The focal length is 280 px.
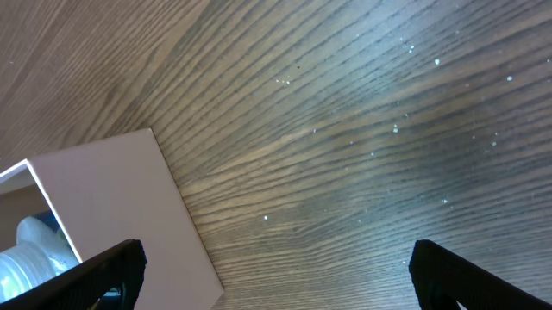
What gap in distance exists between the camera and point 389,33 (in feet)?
0.552

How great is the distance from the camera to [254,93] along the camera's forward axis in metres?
0.216

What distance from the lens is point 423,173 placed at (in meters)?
0.182

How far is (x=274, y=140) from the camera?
0.722 ft

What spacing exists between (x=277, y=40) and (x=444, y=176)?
0.144m

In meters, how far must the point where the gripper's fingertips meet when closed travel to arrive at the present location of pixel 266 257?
0.173

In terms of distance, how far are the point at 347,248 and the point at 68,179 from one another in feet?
0.692

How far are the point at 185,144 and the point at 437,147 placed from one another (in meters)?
0.204

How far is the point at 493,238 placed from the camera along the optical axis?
17.5 cm

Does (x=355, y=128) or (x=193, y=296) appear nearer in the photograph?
(x=355, y=128)

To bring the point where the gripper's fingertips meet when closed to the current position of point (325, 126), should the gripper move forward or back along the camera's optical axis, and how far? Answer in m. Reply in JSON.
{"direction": "forward", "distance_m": 0.106}

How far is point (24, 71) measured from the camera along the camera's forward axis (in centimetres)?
33.3

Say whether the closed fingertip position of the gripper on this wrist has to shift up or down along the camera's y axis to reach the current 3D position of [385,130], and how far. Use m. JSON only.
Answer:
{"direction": "up", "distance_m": 0.050}

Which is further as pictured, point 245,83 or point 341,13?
point 245,83

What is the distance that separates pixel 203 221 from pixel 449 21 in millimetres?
252

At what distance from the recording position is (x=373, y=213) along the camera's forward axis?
0.204 m

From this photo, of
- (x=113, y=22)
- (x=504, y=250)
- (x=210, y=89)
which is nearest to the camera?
(x=504, y=250)

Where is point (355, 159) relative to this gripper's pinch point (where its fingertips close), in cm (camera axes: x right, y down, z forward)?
(5.8, -3.1, 10.3)

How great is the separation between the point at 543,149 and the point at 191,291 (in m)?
0.280

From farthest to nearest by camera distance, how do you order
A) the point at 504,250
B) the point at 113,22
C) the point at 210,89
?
the point at 113,22 → the point at 210,89 → the point at 504,250

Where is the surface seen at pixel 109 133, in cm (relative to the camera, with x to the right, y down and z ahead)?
(-17.7, -2.2, 30.0)

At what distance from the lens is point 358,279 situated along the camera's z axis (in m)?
0.224

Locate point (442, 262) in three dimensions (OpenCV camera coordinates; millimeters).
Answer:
(47, 30, 78)

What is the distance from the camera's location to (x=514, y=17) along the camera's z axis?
0.470 ft

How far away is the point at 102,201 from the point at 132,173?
1.39 inches

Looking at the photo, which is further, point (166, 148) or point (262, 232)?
point (166, 148)

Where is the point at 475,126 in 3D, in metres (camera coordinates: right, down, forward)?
(0.119, -0.016, 0.163)
